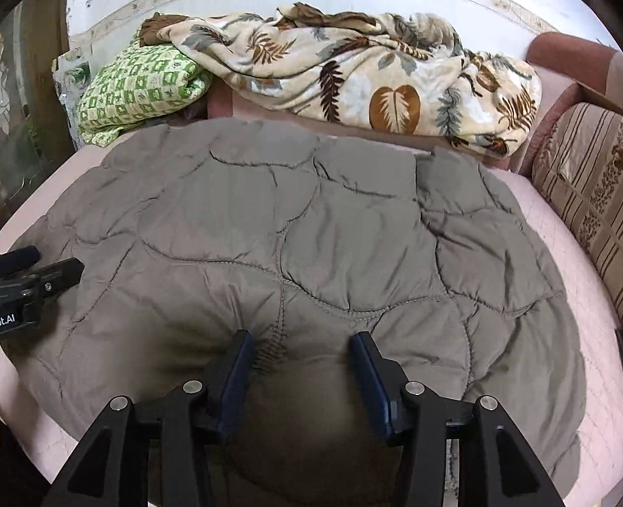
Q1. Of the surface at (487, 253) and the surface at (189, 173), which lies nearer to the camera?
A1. The surface at (487, 253)

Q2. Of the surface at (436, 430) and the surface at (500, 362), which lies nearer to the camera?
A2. The surface at (436, 430)

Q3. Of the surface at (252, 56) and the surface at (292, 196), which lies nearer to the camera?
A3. The surface at (292, 196)

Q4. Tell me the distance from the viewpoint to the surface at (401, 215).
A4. 0.158 m

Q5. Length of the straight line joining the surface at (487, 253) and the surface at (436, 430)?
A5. 0.131 m

